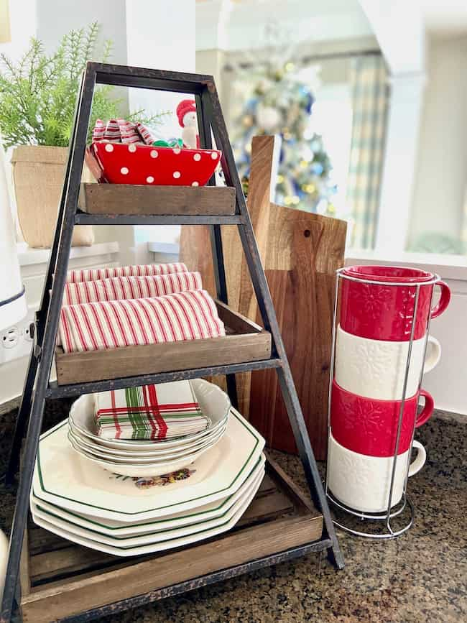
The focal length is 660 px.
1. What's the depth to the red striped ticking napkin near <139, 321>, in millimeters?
714 millimeters
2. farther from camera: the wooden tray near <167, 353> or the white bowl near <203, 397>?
the white bowl
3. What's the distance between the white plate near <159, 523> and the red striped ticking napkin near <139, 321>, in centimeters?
22.0 centimeters
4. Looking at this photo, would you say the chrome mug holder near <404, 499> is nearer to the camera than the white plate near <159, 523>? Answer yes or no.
no
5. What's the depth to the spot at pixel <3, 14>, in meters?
1.158 meters
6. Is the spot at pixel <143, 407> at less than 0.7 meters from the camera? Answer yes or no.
no
